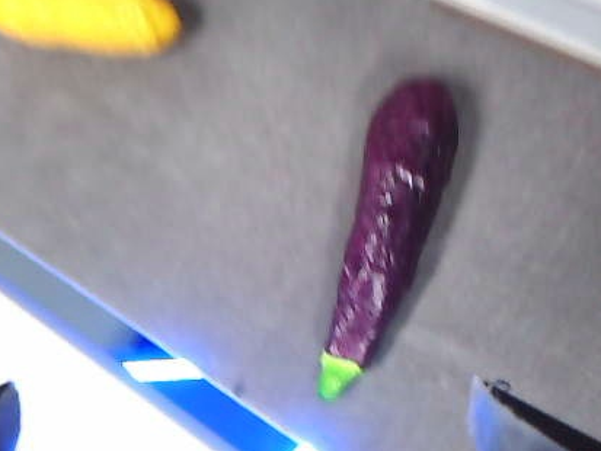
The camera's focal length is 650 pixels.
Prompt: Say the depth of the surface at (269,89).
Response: 377 millimeters

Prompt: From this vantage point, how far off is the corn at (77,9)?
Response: 367 millimeters

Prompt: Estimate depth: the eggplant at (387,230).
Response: 316 millimeters

